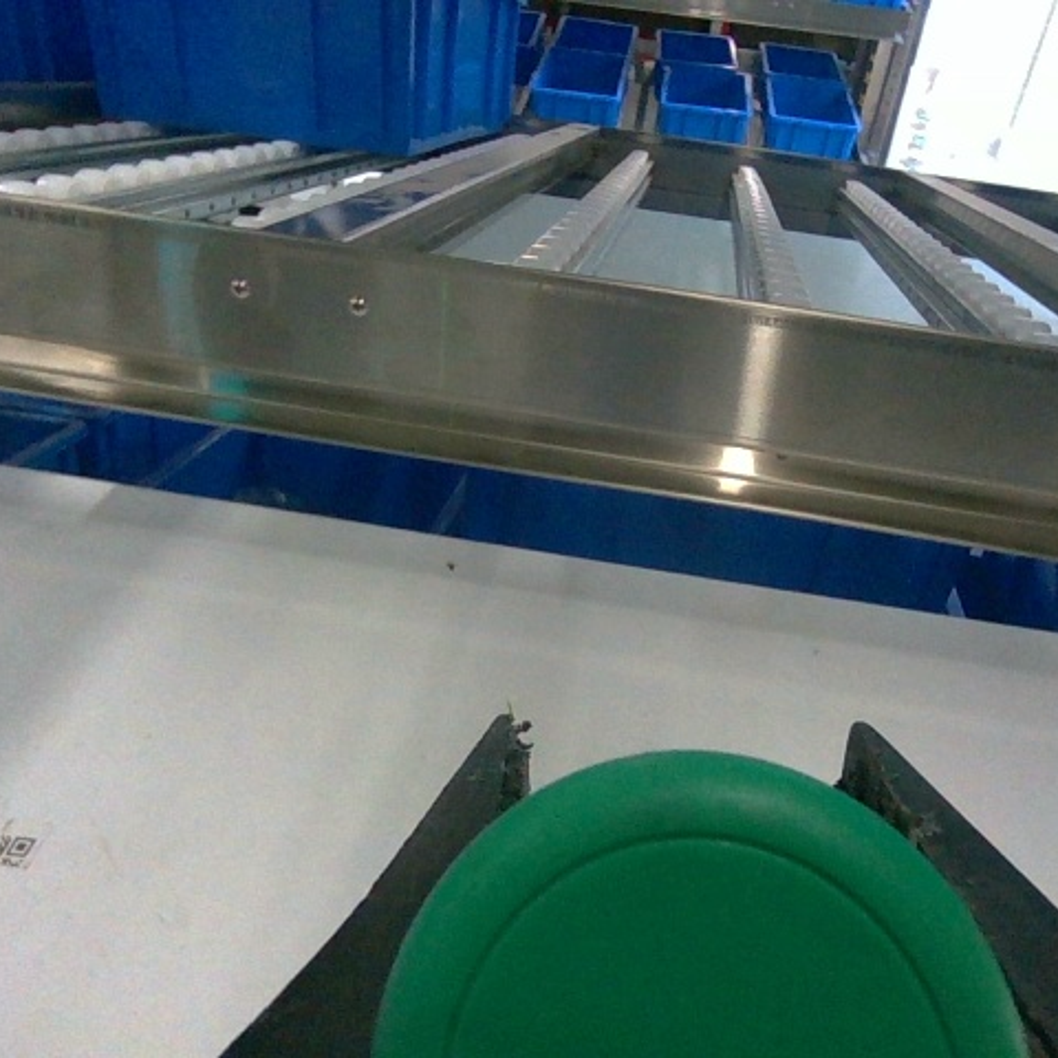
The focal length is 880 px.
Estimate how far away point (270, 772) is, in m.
0.377
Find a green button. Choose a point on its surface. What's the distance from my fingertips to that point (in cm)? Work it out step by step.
Where the fingertips would meet: at (676, 745), depth ≈ 10.1 cm
Green button: at (693, 904), depth ≈ 6.1 cm
Ahead = object depth − fingertip depth = 6.1 − 10.1 = -4.0 cm
Right of the fingertips ≈ -0.2 cm
Down from the fingertips ≈ 0.2 cm
Total distance = √(ahead² + right² + down²) = √((-4.0)² + (-0.2)² + 0.2²) = 4.0 cm
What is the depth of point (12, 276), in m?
0.408
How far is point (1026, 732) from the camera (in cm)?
44.4
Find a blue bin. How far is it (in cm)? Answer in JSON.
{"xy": [393, 78], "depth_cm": 82.1}
